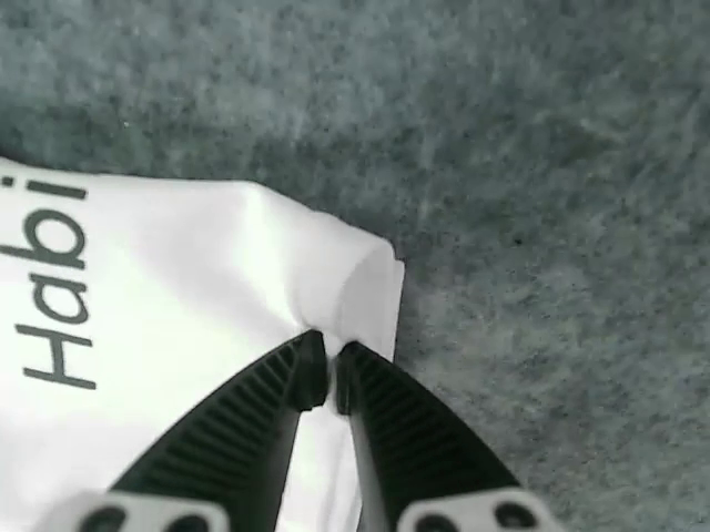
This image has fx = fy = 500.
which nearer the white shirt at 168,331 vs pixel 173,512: pixel 173,512
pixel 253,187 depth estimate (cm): 12.0
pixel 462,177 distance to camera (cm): 12.2
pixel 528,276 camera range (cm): 13.4
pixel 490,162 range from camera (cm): 12.0
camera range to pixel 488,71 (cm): 11.0
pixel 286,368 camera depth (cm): 11.5
